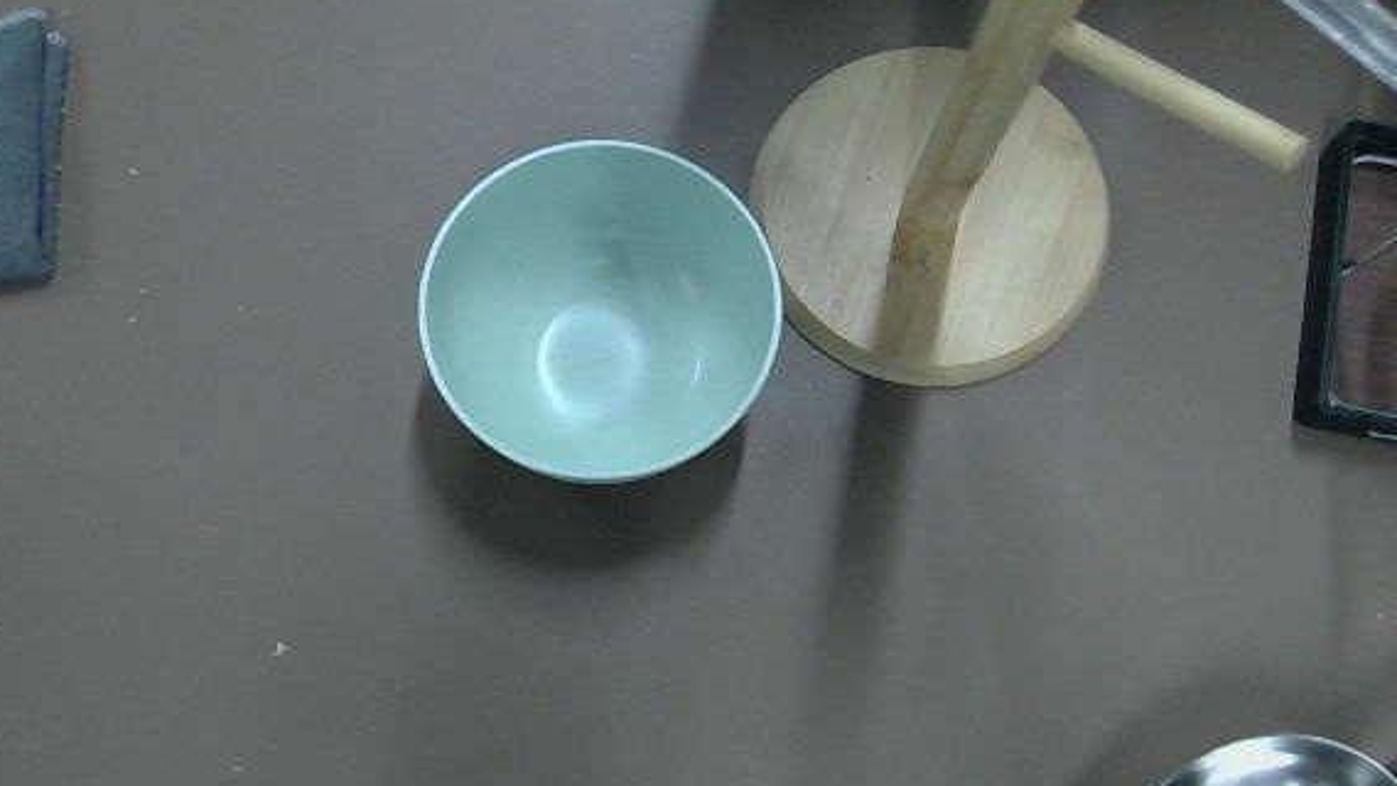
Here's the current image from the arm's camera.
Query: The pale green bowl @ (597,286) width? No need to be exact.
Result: I'd estimate 13 cm.
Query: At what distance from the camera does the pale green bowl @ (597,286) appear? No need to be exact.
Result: Somewhere near 47 cm.
